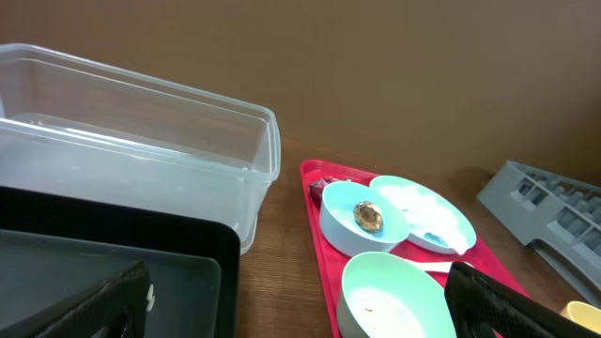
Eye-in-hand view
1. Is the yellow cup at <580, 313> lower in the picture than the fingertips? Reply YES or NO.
YES.
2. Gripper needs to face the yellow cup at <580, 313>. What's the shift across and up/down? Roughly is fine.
Correction is 26cm right and 17cm down.
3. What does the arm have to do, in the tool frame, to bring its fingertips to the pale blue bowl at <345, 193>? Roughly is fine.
It's 6cm right, 15cm down and 30cm forward in the gripper's frame.
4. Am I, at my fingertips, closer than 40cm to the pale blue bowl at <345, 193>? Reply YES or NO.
YES
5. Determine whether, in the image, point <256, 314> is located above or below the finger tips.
In the image, point <256, 314> is below the finger tips.
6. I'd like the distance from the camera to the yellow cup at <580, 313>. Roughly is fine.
About 29cm.
